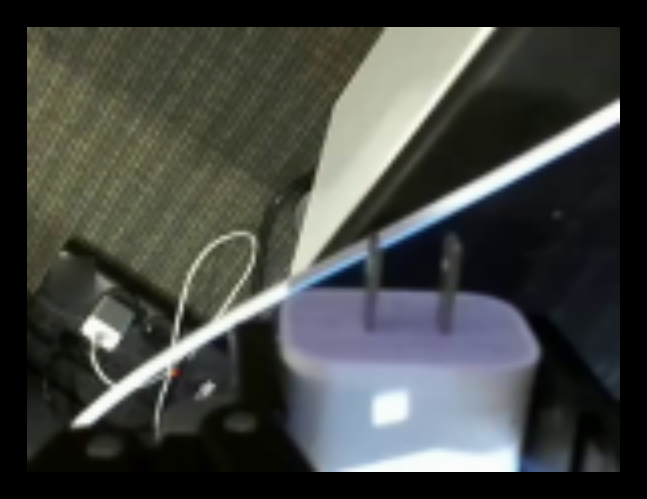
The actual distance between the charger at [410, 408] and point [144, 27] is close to eighty-three centimetres.
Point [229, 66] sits ninety-two centimetres from the camera.
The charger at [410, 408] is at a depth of fifteen centimetres.
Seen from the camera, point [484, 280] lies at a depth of eighteen centimetres.
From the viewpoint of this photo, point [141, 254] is one hundred one centimetres away.
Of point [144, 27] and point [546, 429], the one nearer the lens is point [546, 429].
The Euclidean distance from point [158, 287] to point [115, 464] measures ninety-three centimetres.
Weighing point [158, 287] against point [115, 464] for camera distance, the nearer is point [115, 464].
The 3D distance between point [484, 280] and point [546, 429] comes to four centimetres.
